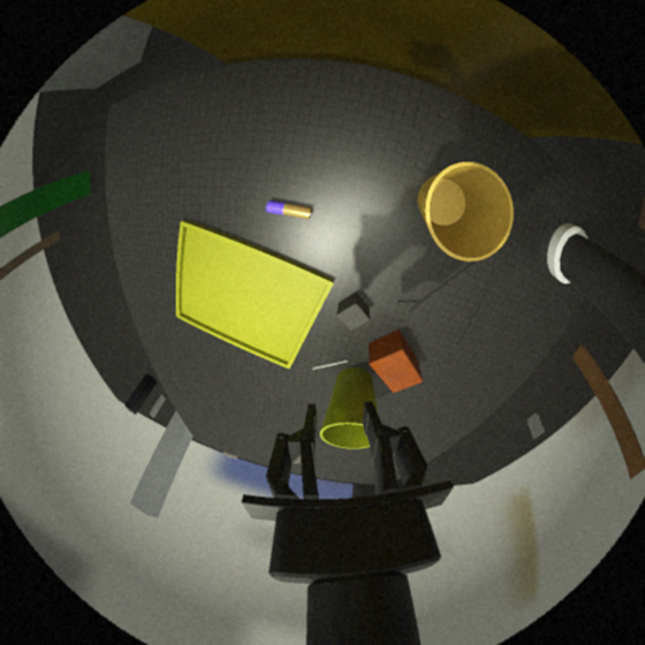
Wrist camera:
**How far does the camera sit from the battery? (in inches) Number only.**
9.0

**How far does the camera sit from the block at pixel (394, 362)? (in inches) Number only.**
11.6

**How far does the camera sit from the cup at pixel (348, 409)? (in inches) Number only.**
11.7

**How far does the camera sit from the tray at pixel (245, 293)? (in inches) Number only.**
12.4

